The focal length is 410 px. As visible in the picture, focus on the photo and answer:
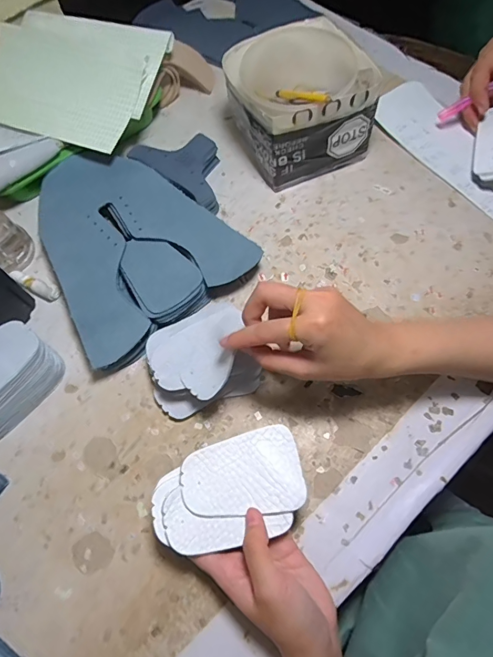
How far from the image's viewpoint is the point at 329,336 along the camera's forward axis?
0.289 metres

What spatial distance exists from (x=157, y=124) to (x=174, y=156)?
0.342ft

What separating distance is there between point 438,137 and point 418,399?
0.336m

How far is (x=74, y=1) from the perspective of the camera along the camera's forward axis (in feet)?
3.852

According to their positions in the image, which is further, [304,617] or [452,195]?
[452,195]

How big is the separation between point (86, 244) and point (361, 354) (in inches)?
12.04

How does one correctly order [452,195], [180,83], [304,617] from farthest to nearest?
[180,83] > [452,195] > [304,617]

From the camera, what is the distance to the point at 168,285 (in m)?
0.415

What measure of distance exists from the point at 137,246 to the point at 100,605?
0.326m

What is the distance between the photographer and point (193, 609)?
0.327 meters

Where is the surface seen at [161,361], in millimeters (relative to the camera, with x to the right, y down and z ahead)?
(-79, 31, 379)

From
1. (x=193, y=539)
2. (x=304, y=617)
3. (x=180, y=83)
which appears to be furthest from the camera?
(x=180, y=83)

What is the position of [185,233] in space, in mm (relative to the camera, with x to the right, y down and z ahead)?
(-65, -102, 438)

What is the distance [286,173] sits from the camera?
46.6 cm

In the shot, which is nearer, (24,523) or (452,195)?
(24,523)

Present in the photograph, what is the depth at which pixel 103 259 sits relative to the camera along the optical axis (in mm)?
429

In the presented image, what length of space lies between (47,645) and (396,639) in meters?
0.270

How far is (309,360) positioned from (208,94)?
1.464ft

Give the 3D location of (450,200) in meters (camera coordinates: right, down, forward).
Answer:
(0.235, -0.147, 0.468)

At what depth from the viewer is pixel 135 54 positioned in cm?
47.0

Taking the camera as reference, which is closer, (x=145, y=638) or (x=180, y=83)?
(x=145, y=638)

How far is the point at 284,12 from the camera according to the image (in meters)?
0.617

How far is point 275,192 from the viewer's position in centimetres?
49.2
